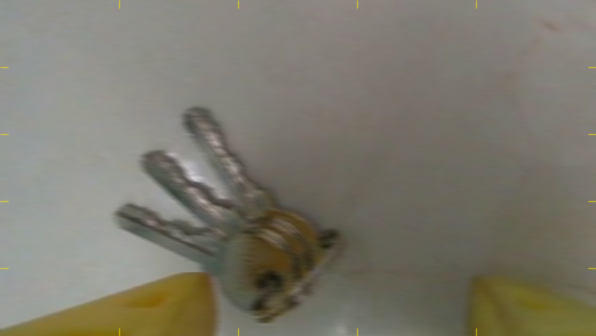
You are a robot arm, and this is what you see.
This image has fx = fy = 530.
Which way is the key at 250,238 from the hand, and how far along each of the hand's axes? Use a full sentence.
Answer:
In the tool frame, the key at 250,238 is offset from the fingertips by 0.7 in to the left, 0.3 in up and 0.3 in forward.
